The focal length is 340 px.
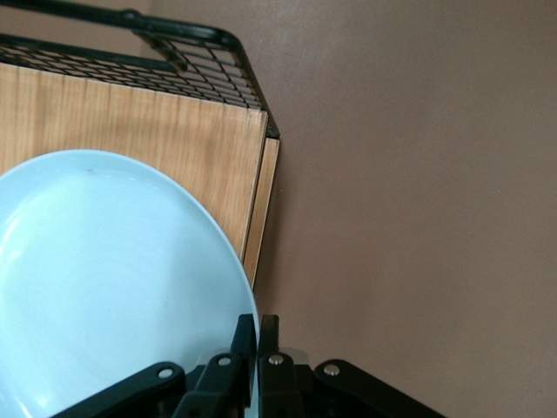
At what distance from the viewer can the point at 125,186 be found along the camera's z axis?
0.519 feet

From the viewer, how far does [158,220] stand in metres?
0.158

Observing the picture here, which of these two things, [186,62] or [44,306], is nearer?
[186,62]

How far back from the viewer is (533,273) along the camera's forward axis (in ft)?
1.122

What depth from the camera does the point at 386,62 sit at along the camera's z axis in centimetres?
32.1

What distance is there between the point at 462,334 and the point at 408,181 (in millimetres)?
175

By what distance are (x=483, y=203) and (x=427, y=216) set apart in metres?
0.056

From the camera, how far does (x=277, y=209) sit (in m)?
0.344

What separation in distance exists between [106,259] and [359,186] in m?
0.244

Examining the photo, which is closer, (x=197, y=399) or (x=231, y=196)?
(x=197, y=399)

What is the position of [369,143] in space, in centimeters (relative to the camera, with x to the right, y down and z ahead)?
(8.8, -6.6, 33.2)

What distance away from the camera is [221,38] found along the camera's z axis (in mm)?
89

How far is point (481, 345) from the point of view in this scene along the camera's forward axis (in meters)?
0.355

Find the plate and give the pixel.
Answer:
(104,279)

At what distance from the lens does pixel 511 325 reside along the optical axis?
351 mm

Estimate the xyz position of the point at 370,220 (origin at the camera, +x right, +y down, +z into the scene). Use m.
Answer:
(0.091, 0.011, 0.343)

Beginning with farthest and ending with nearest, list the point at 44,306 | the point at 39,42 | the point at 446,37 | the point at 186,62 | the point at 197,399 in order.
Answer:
the point at 446,37
the point at 44,306
the point at 39,42
the point at 186,62
the point at 197,399

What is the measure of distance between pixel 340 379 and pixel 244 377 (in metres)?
0.037
